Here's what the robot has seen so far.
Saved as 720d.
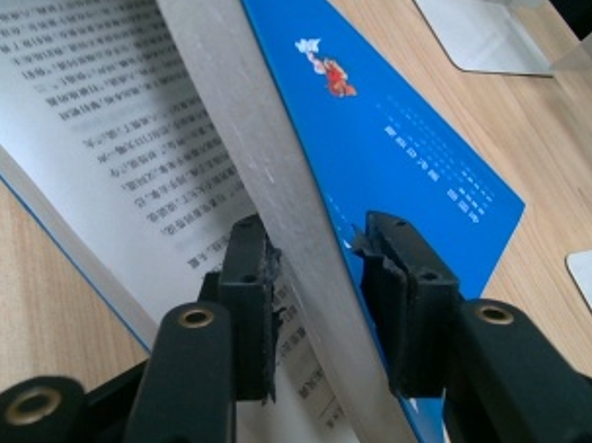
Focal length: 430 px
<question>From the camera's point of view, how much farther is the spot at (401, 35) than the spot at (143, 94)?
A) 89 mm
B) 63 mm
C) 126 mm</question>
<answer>C</answer>
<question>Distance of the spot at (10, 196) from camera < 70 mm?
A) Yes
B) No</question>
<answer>B</answer>
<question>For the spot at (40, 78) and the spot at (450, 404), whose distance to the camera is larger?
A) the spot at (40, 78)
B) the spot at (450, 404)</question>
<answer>A</answer>
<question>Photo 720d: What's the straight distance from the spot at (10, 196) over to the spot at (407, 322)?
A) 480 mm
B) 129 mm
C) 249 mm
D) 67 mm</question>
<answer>B</answer>
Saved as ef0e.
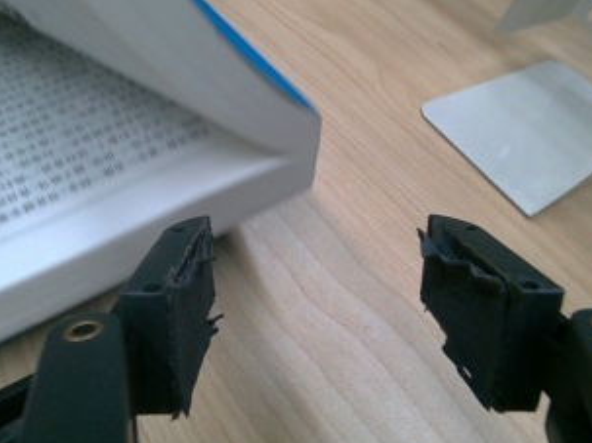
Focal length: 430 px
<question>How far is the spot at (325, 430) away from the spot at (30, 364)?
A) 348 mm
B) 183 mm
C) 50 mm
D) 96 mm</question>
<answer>D</answer>
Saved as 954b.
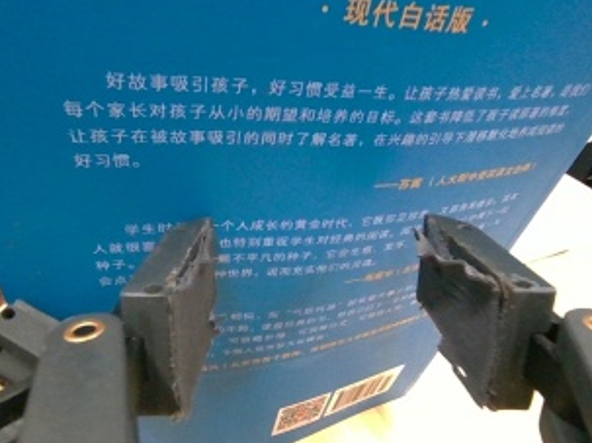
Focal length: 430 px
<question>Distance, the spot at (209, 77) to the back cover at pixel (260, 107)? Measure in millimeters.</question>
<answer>13 mm</answer>
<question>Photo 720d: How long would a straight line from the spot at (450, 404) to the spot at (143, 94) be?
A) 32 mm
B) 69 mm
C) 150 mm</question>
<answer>C</answer>
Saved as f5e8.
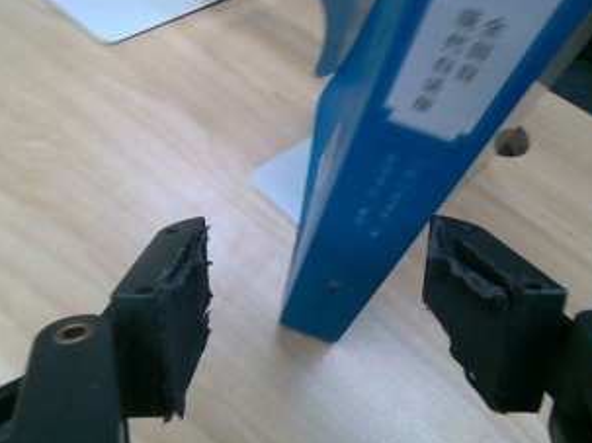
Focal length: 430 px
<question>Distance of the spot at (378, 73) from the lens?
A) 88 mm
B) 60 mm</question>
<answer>A</answer>
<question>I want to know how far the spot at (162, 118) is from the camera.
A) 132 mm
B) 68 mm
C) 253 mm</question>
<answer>C</answer>
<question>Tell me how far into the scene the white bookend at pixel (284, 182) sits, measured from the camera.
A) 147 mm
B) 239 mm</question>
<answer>B</answer>
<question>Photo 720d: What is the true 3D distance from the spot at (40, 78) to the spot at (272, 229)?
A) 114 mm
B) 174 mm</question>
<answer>A</answer>
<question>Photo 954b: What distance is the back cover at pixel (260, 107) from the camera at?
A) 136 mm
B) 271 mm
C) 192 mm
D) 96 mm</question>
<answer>D</answer>
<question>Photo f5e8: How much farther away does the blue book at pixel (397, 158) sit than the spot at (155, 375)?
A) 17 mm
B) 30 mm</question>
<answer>B</answer>
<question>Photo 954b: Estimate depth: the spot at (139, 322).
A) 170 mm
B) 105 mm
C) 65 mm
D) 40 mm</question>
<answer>C</answer>
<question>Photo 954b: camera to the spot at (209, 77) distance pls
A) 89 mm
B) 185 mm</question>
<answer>A</answer>
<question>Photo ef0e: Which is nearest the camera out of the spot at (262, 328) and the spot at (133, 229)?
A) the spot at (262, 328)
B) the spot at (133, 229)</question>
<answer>B</answer>
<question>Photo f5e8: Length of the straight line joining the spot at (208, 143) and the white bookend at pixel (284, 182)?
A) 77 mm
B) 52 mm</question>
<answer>B</answer>
